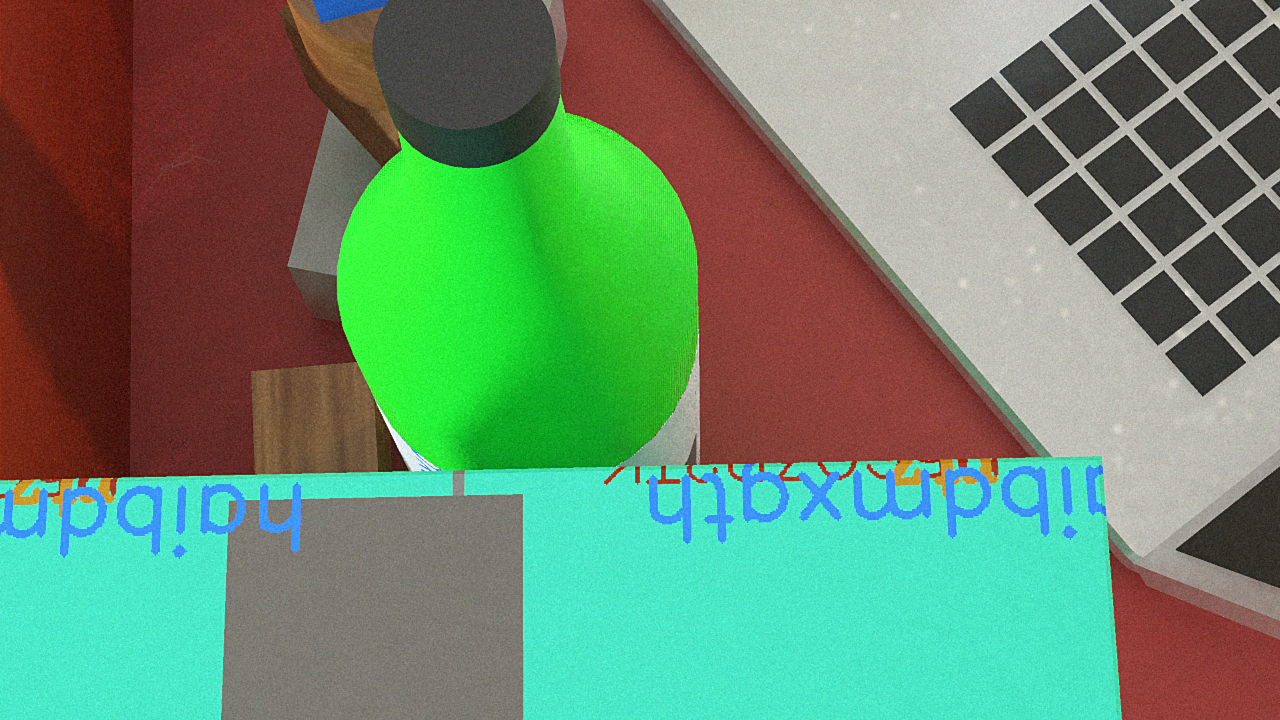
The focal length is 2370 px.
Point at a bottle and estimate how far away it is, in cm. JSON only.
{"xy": [515, 260], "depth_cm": 44.3}
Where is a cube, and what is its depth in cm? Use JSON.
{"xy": [317, 422], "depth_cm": 64.9}
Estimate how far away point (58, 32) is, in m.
0.63
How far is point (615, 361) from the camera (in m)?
0.48
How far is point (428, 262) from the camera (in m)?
0.45
